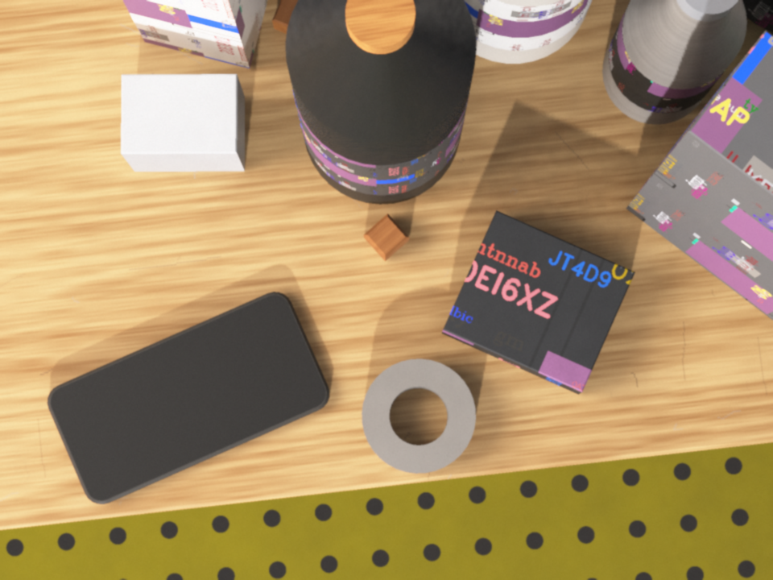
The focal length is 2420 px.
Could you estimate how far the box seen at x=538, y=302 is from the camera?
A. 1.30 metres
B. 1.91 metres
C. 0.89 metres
A. 1.30 metres
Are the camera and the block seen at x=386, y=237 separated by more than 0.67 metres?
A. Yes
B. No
A. Yes
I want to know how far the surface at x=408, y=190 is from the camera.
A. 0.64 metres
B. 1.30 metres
B. 1.30 metres
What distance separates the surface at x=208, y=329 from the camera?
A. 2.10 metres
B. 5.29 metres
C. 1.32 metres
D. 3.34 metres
C. 1.32 metres
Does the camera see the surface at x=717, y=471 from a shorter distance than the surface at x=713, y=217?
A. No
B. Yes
A. No
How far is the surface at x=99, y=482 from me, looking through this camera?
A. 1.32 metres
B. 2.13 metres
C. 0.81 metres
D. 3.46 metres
A. 1.32 metres
